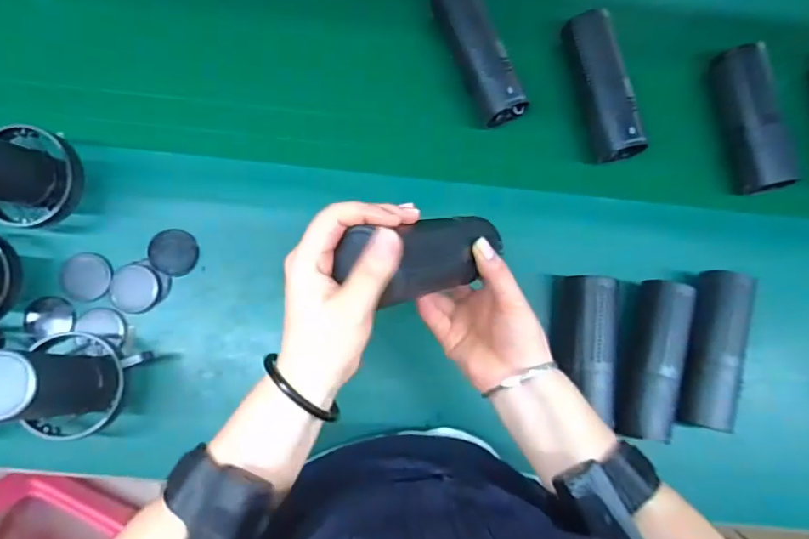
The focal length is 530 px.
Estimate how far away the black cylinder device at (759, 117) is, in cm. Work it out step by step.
Opposite edges: (733, 47), (769, 190)
Real size ≈ 16.7 cm
Size in pixels = √((769 - 733)² + (190 - 47)²) = 147 px
Distance from the camera = focal length × real size / size in pixels = 530 × 16.7 / 147 = 60.2 cm
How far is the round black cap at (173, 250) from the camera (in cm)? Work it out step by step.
Opposite edges: (147, 252), (199, 252)
Real size ≈ 5.7 cm
Size in pixels = 199 - 147 = 52 px
Distance from the camera = focal length × real size / size in pixels = 530 × 5.7 / 52 = 58.1 cm
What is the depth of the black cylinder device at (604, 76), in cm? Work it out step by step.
Opposite edges: (584, 11), (625, 159)
Real size ≈ 17.1 cm
Size in pixels = √((625 - 584)² + (159 - 11)²) = 154 px
Distance from the camera = focal length × real size / size in pixels = 530 × 17.1 / 154 = 58.9 cm
